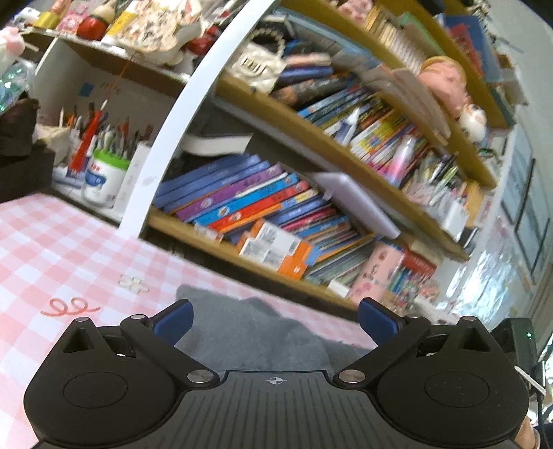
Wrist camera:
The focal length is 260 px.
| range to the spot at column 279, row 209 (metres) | 0.56 |
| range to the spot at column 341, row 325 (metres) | 0.53 |
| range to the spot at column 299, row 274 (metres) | 0.55 |
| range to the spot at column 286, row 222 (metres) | 0.57 |
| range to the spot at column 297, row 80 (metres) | 0.49 |
